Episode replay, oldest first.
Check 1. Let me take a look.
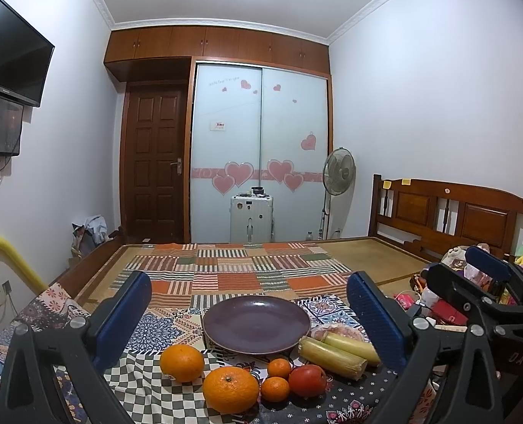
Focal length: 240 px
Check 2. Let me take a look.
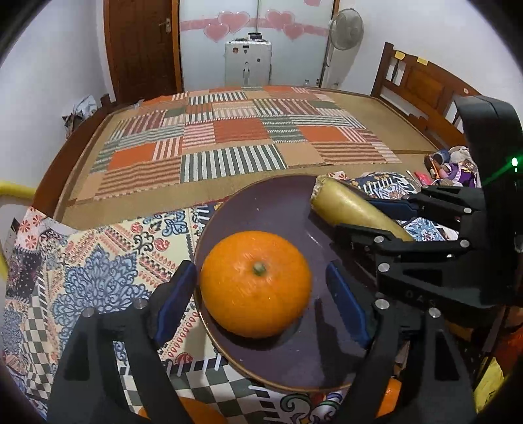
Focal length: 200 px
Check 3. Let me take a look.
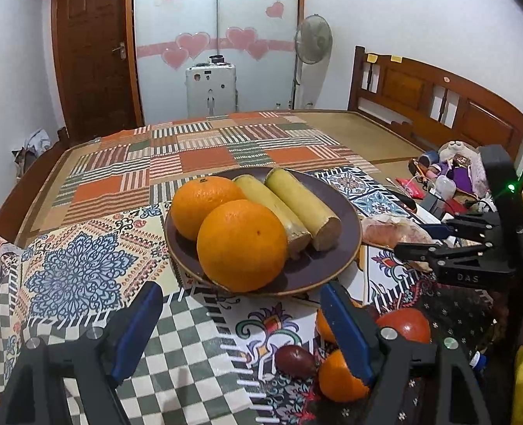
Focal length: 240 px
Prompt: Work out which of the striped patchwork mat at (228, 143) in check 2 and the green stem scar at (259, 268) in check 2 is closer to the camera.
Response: green stem scar

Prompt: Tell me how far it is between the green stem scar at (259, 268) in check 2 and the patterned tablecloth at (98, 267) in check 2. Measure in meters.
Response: 0.18

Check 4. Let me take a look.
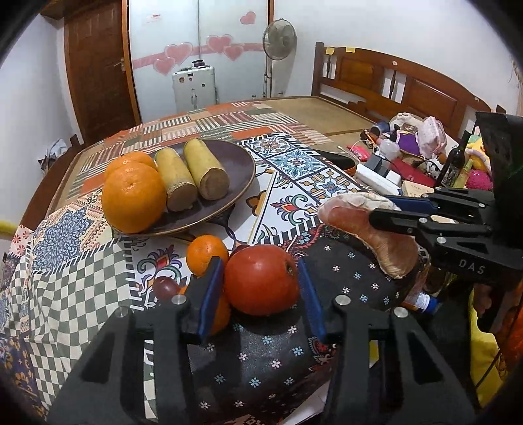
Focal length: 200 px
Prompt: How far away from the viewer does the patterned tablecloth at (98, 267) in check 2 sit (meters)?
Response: 0.15

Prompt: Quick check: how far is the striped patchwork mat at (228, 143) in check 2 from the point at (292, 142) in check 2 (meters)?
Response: 0.21

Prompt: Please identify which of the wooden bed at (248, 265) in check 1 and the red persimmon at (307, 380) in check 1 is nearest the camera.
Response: red persimmon

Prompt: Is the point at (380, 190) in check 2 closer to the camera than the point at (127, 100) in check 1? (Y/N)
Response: Y

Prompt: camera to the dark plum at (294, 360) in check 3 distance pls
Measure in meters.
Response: 0.13

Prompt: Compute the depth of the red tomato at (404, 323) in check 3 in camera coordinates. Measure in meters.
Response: 0.12

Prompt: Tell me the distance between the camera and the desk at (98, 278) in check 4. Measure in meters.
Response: 0.14

